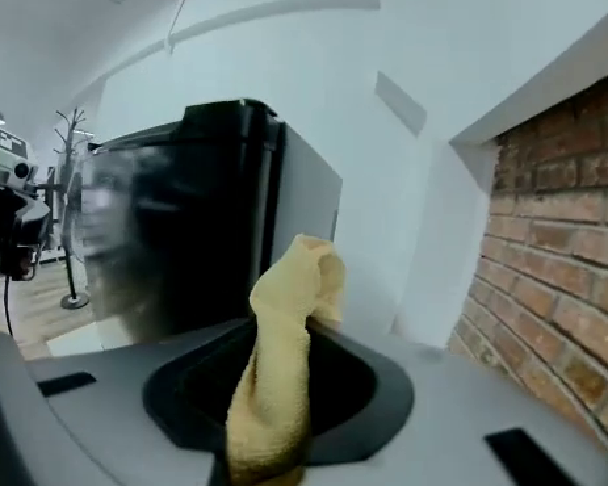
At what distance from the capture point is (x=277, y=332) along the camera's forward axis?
97 mm

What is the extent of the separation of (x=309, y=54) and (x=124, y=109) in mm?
1366

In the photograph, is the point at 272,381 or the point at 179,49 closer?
the point at 272,381

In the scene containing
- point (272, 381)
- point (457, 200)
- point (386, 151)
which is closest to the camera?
point (272, 381)

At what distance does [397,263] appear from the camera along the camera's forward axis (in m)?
0.658

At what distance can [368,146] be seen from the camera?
2.161ft

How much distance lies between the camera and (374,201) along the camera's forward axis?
26.86 inches

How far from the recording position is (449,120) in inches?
18.28

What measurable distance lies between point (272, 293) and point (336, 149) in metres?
0.705

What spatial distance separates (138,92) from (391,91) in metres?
1.546

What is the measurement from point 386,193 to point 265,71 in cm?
73.8

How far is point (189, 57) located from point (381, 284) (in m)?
1.507

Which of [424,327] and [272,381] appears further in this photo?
[424,327]

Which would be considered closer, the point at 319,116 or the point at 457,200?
the point at 457,200

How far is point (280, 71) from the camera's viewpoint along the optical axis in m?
0.665

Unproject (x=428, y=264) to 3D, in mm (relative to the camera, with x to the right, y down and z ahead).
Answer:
(379, 71, 561)

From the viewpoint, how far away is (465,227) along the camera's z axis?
19.80 inches

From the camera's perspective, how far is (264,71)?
2.218 feet

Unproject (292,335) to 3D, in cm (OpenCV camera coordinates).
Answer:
(-0.5, 4.7, 9.7)

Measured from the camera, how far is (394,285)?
0.661m

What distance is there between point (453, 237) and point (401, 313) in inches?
11.26

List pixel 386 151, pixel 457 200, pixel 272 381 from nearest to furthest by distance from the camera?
pixel 272 381 < pixel 457 200 < pixel 386 151

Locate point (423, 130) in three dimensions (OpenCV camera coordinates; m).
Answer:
(0.414, -0.366, 0.559)
